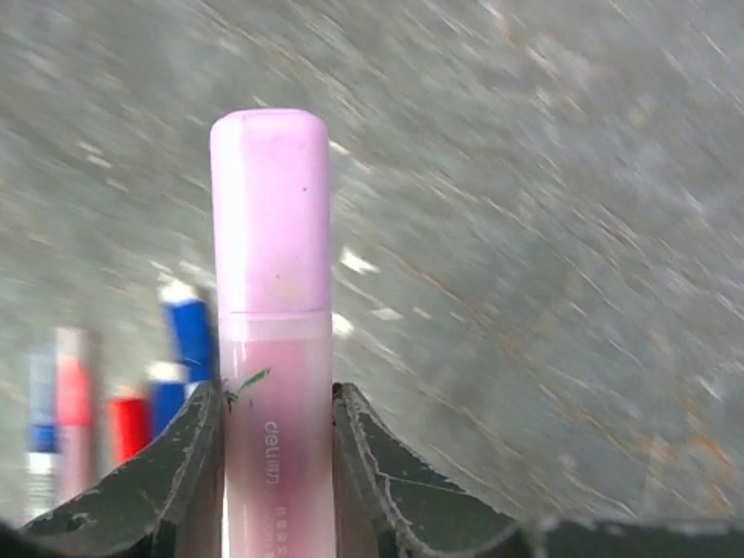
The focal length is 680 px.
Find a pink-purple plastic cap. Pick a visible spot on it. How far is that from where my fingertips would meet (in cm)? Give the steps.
Where the fingertips would meet: pixel (281, 396), depth ≈ 15.0 cm
Pink-purple plastic cap: pixel (265, 142), depth ≈ 13.1 cm
Ahead = object depth - fingertip depth = 13.1 - 15.0 = -1.9 cm
Right of the fingertips ≈ -0.3 cm
Down from the fingertips ≈ -5.1 cm
Total distance = sqrt(ahead^2 + right^2 + down^2) = sqrt((-1.9)^2 + (-0.3)^2 + (-5.1)^2) = 5.5 cm
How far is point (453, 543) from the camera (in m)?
0.069
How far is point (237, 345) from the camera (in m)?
0.137
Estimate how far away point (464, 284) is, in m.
0.245
